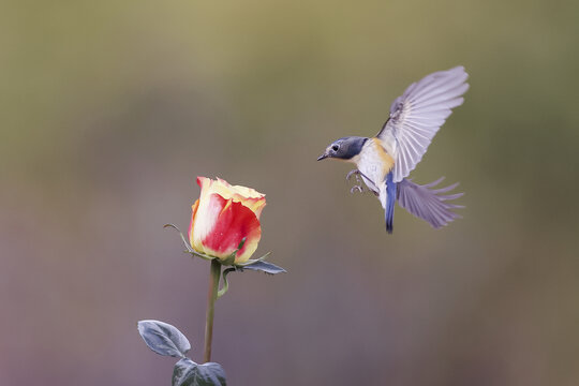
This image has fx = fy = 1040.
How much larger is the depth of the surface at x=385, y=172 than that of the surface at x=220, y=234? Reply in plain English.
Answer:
by 140mm
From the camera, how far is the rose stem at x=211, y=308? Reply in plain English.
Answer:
Its depth is about 609mm.
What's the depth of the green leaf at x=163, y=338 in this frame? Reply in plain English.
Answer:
That's 633mm.
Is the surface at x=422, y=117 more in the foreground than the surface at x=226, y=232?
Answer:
No
